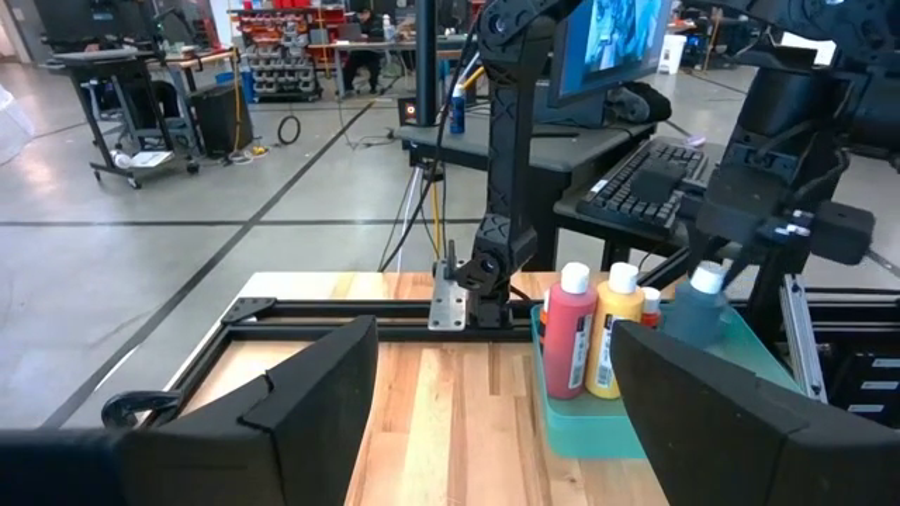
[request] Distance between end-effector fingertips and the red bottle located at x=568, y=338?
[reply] Roughly 0.396 m.
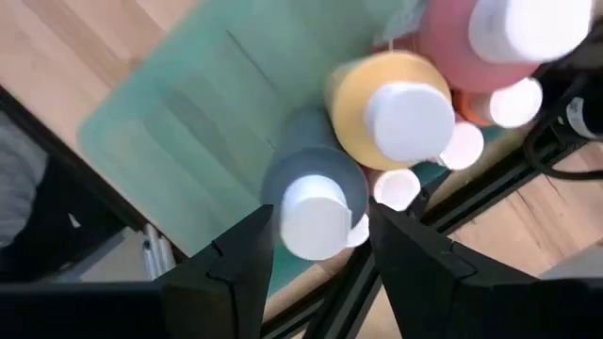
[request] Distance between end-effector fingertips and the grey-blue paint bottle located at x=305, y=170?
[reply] Roughly 0.029 m.
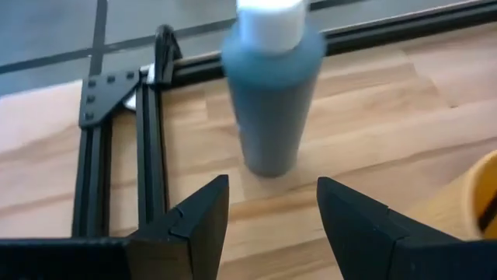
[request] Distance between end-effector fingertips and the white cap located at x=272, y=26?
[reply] Roughly 0.066 m.
